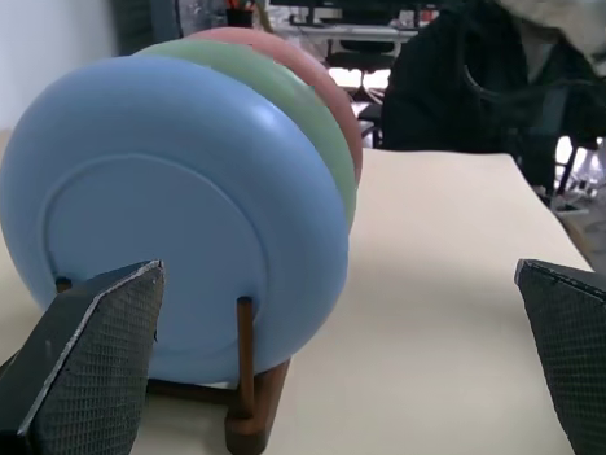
Query: Find the depth of the spot at [159, 245]. Report lengths in centimetres.
Result: Around 23.9cm.
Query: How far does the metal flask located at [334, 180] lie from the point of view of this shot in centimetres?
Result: No metal flask visible.
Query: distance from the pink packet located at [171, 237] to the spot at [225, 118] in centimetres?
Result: Can't see any pink packet.
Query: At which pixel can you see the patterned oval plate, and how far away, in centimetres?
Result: No patterned oval plate in view.
Query: Where in the image can you see a blue plate?
Result: [171, 198]
Query: Not the pixel distance, the real one: how far is the spot at [225, 314] from the spot at [149, 227] in centimetres?
Result: Around 5.8cm.
